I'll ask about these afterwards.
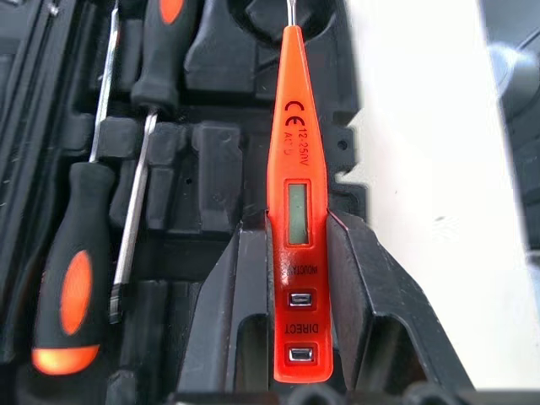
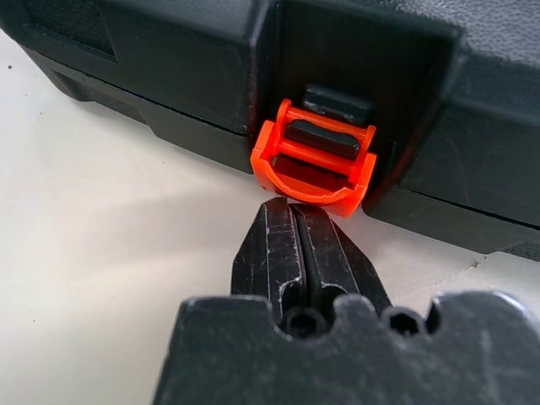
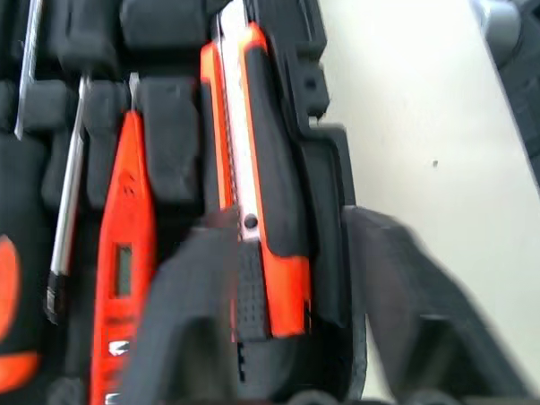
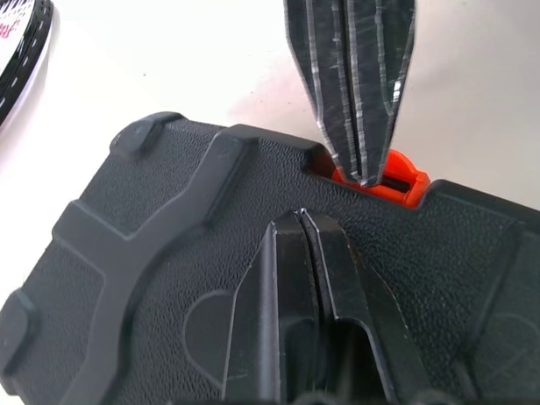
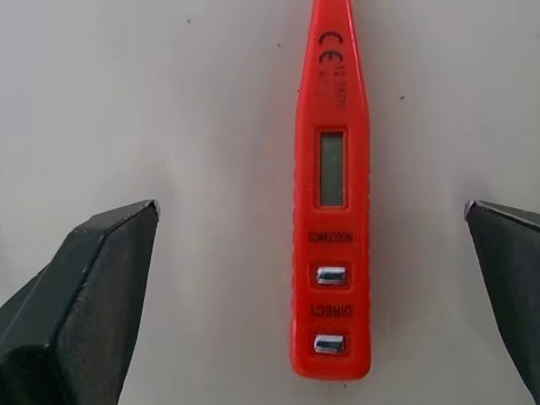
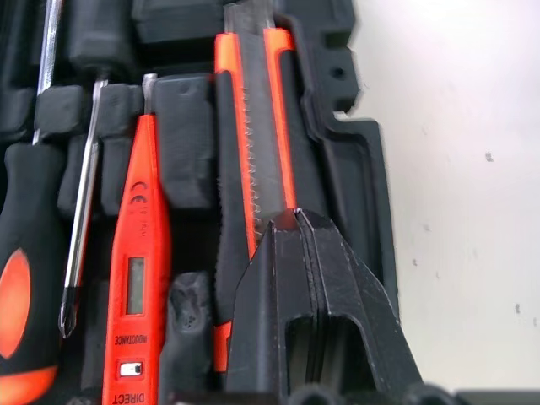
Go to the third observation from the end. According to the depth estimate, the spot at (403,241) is nine centimetres from the camera.
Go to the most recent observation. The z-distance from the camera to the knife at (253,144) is eleven centimetres.
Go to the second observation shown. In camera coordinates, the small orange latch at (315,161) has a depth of eight centimetres.
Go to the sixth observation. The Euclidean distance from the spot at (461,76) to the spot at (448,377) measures twelve centimetres.
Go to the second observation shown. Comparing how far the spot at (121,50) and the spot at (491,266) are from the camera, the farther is the spot at (491,266).
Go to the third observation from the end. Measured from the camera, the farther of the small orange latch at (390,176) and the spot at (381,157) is the small orange latch at (390,176).
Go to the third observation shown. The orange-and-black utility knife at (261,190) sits twelve centimetres from the camera.
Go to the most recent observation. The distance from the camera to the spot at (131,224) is eleven centimetres.
